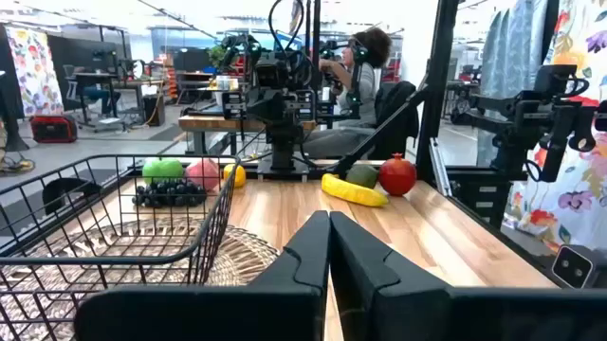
* **the spot at [27, 78] depth from viewpoint:** 4.094 m
* **the spot at [338, 164] depth from viewpoint:** 0.754 m
* **the spot at [385, 176] depth from viewpoint:** 0.681 m
* **the spot at [64, 28] depth from viewpoint:** 4.545 m
* **the spot at [257, 243] depth from viewpoint:** 0.479 m
